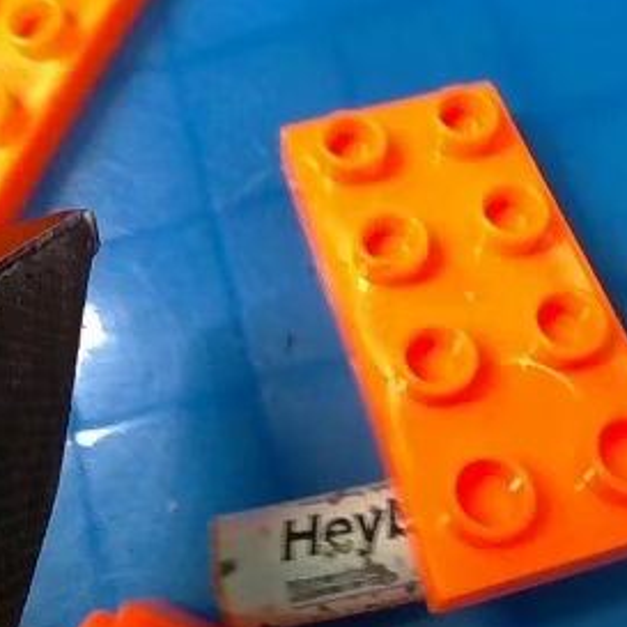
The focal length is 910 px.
Guess the length of the orange brick. Answer: 2.5 in
How wide is the orange brick, for grasping purposes? Answer: 1.2 in
How far is the orange brick from me, looking through this camera? Answer: 4.3 in
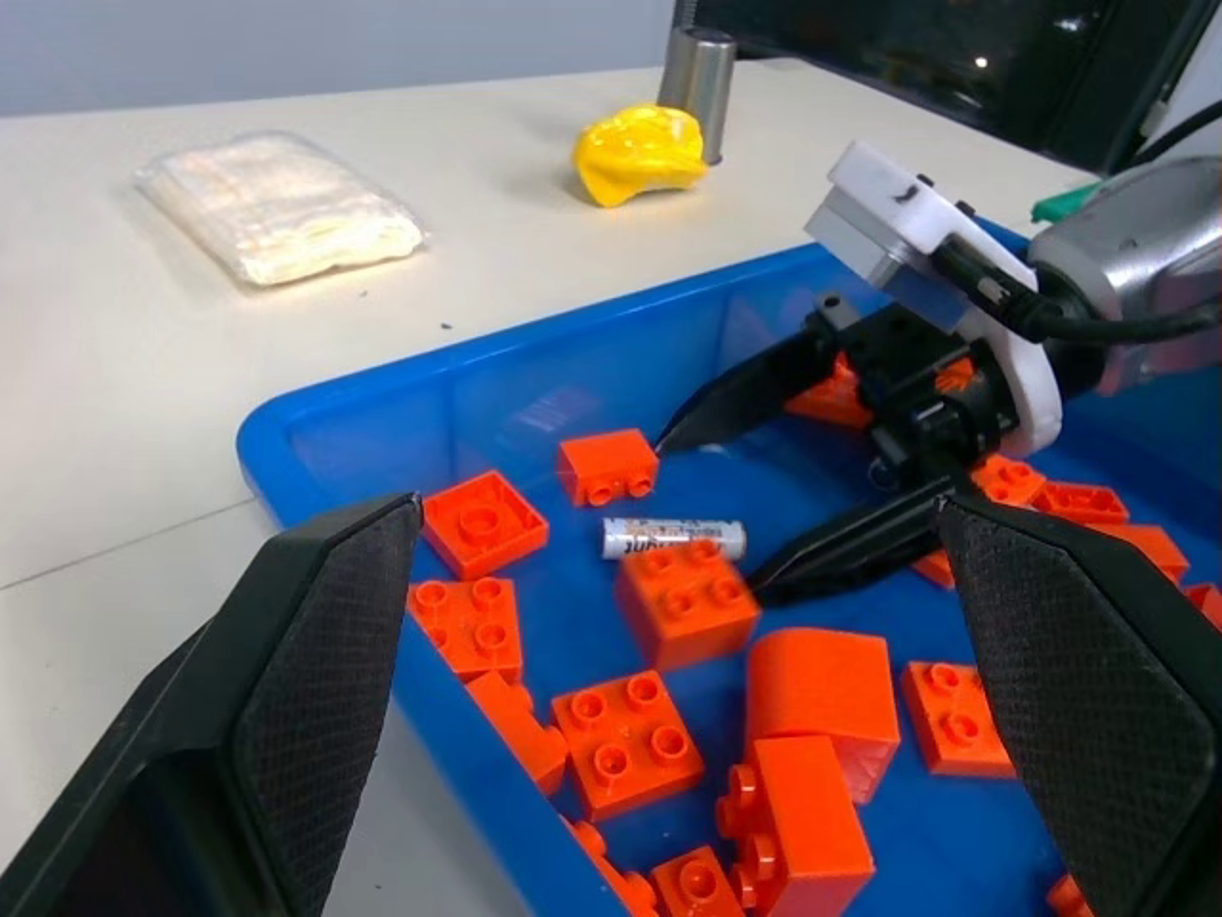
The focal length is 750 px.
How far is the orange brick from me, looking through this camera? Answer: 8.1 in
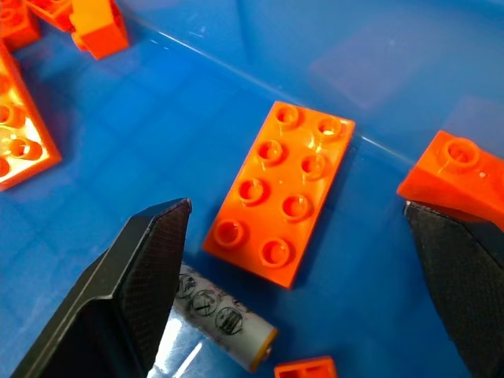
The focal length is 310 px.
How far is the flat orange brick from me, looking through this camera? Answer: 4.0 in
